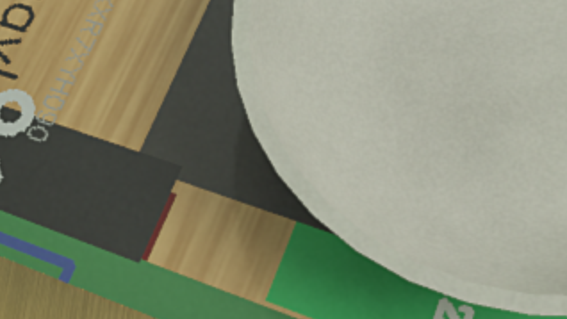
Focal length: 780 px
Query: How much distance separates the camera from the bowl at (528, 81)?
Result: 15.3 cm
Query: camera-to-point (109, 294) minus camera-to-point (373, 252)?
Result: 2.6 cm
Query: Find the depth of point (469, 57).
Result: 15.6 cm
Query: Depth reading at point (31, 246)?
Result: 15.1 cm
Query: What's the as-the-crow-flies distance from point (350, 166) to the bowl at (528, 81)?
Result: 3.9 cm
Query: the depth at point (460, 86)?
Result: 15.4 cm
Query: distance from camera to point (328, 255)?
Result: 14.7 cm
